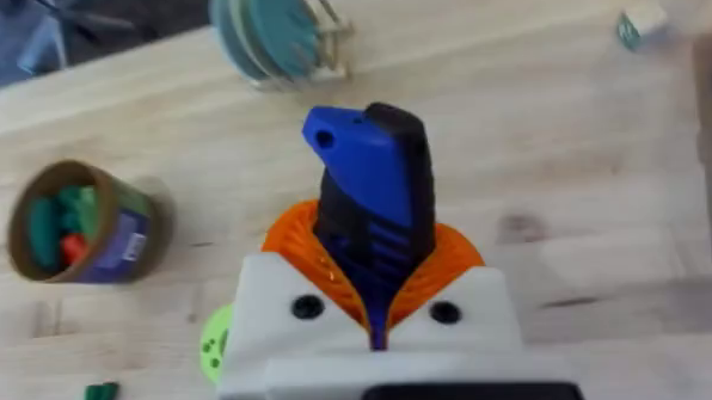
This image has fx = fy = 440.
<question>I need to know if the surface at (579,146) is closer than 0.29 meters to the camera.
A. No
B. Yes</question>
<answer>A. No</answer>
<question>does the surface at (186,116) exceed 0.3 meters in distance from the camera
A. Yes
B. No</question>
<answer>A. Yes</answer>
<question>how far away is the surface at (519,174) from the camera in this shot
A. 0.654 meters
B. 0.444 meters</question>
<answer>B. 0.444 meters</answer>
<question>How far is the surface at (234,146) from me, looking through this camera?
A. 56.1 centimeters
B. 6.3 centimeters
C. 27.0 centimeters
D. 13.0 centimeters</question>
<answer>A. 56.1 centimeters</answer>
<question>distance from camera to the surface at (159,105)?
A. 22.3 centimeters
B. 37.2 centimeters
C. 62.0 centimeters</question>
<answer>C. 62.0 centimeters</answer>
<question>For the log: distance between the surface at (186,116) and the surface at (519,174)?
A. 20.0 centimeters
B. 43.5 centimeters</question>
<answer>B. 43.5 centimeters</answer>
